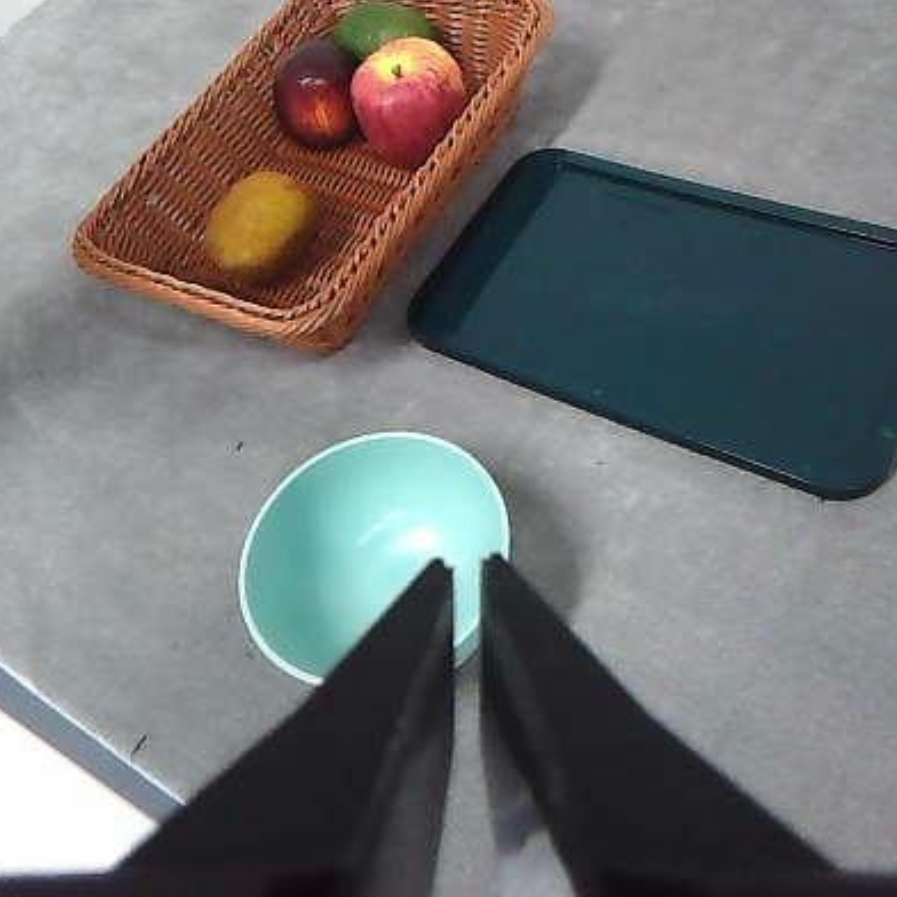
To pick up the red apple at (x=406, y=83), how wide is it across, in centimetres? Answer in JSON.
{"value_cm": 6.3}

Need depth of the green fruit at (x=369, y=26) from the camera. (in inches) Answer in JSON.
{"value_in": 26.2}

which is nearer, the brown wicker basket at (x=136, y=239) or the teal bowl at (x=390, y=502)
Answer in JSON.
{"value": "teal bowl"}

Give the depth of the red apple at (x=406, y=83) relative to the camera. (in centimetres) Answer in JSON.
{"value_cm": 60.7}

